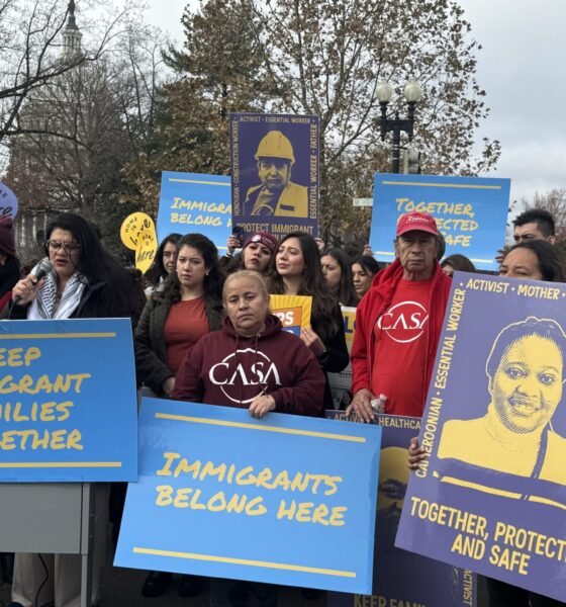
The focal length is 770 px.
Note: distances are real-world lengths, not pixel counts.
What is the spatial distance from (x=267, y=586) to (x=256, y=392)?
810 millimetres

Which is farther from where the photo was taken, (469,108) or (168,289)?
(469,108)

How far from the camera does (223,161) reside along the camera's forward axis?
1958 centimetres

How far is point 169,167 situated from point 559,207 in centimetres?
4581

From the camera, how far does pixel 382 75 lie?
19016 millimetres

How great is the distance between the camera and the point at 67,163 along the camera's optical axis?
35.2 metres

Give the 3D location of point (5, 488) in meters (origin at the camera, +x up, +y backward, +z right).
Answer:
(-0.73, -3.05, -1.10)

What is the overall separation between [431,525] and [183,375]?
4.30ft

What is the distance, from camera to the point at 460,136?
744 inches

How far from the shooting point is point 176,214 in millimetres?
8234

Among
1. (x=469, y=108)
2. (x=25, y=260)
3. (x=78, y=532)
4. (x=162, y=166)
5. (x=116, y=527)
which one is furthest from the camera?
(x=25, y=260)

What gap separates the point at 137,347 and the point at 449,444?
221 cm

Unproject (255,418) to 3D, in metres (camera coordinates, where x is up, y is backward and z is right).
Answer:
(-0.46, -3.09, -0.11)

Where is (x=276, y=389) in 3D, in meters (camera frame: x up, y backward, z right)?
(-0.37, -3.34, -0.03)

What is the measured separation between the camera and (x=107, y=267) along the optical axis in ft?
12.7

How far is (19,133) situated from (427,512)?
71.6 ft

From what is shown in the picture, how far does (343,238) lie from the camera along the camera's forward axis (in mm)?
24609

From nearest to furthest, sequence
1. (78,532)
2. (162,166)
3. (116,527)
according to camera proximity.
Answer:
(78,532) → (116,527) → (162,166)

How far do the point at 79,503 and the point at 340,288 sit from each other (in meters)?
3.22

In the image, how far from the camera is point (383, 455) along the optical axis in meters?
3.29

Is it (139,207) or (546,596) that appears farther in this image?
(139,207)

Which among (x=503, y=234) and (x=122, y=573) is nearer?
(x=122, y=573)

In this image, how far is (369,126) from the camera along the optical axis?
19.3 meters
